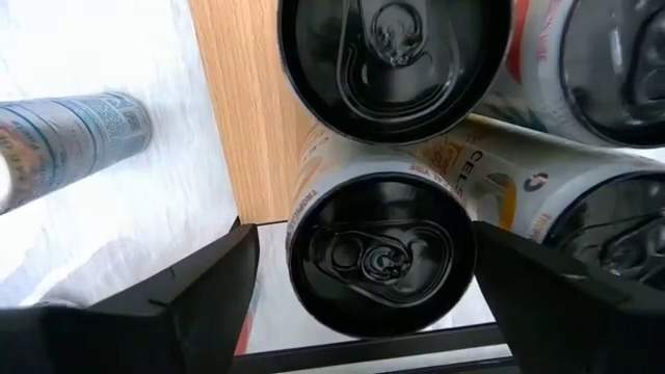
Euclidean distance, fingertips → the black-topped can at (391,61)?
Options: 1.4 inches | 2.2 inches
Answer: 2.2 inches
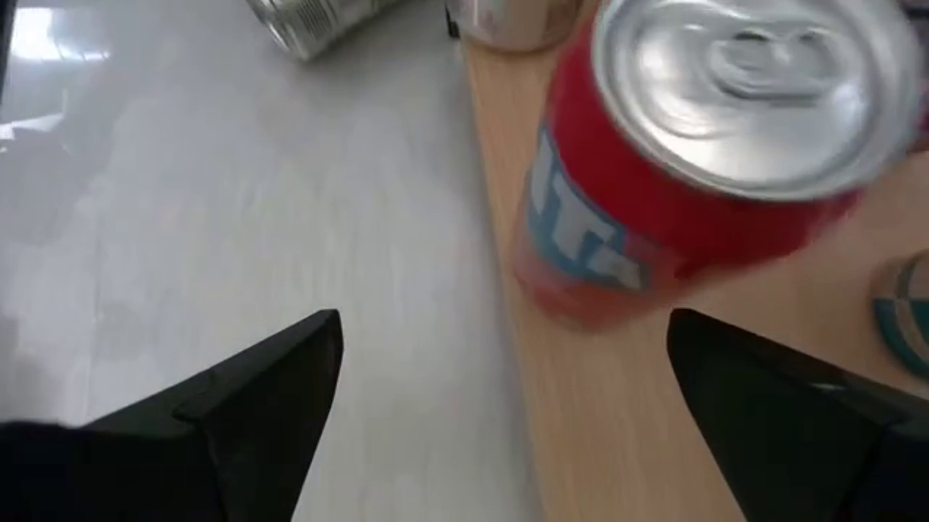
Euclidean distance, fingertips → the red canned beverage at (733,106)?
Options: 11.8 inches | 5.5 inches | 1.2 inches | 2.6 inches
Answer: 2.6 inches
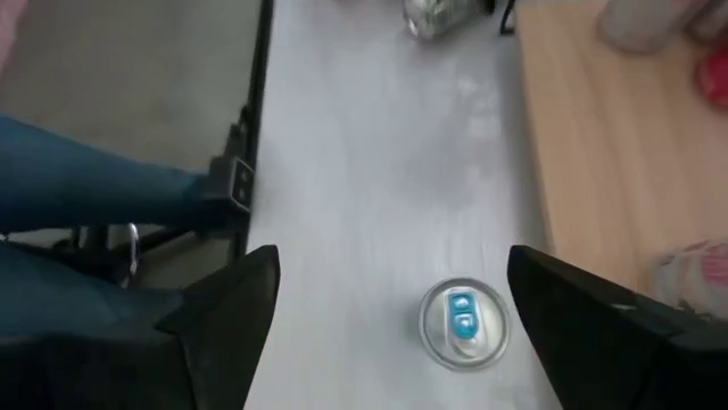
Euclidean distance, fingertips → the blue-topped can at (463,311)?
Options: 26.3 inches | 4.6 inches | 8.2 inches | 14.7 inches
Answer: 4.6 inches
